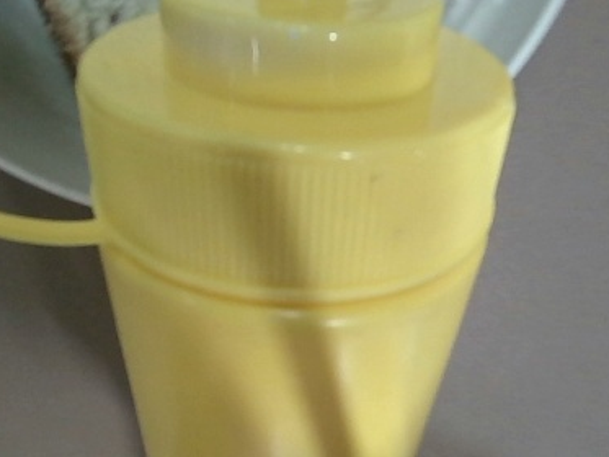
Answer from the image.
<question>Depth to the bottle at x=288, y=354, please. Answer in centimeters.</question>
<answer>About 7.7 cm from the camera.</answer>
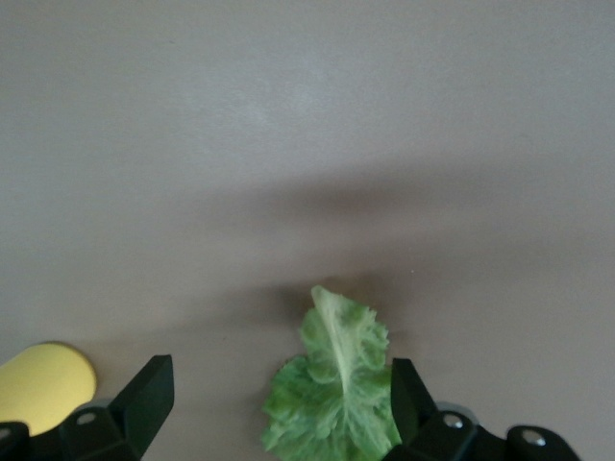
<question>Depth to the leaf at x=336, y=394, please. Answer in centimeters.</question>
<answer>About 27.1 cm from the camera.</answer>
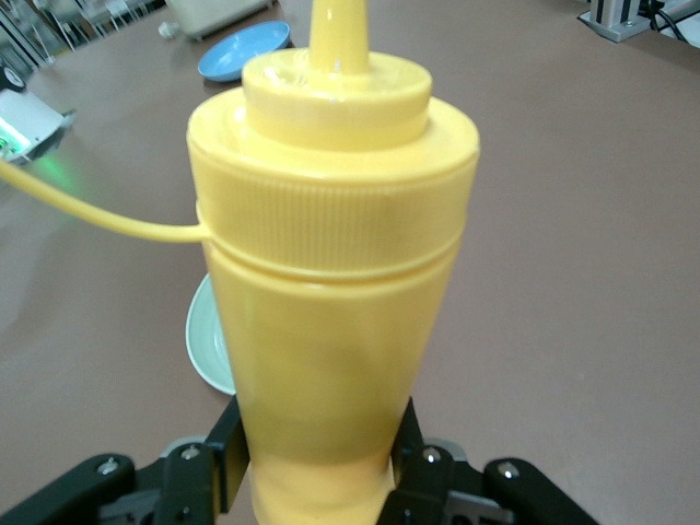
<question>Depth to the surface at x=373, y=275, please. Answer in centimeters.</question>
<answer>About 7.7 cm from the camera.</answer>
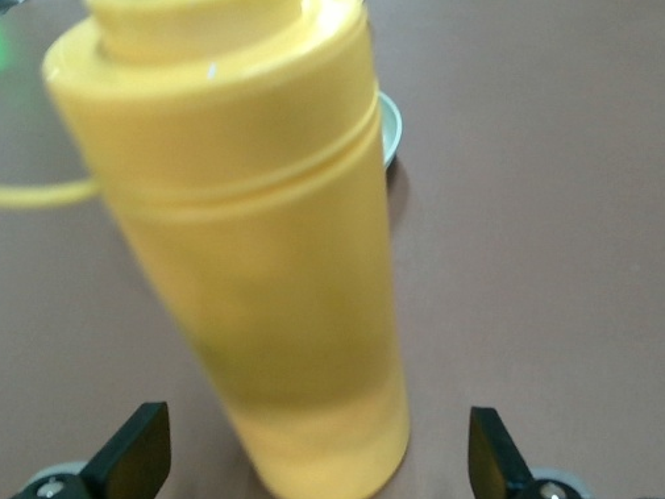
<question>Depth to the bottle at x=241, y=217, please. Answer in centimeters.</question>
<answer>About 9.1 cm from the camera.</answer>
